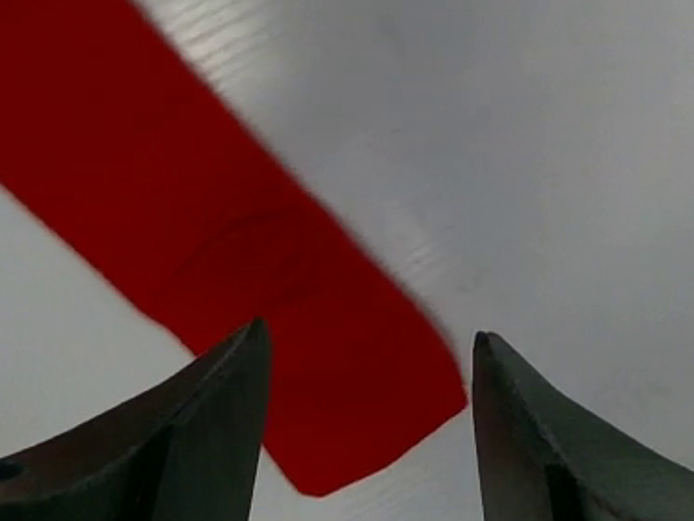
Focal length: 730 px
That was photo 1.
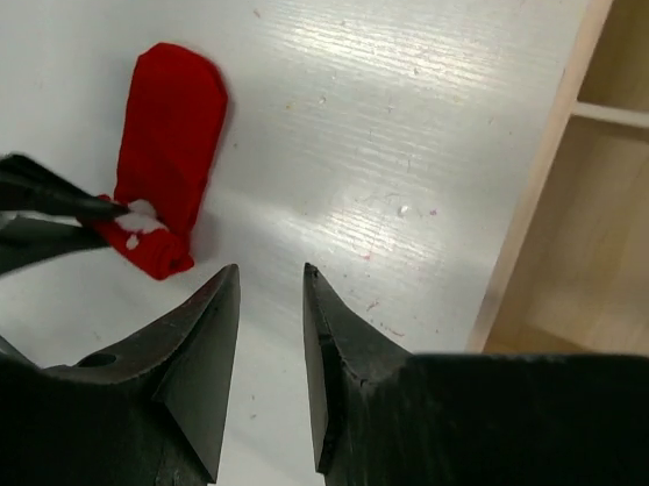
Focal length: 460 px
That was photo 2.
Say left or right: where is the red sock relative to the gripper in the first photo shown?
left
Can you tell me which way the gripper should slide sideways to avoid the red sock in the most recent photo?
right
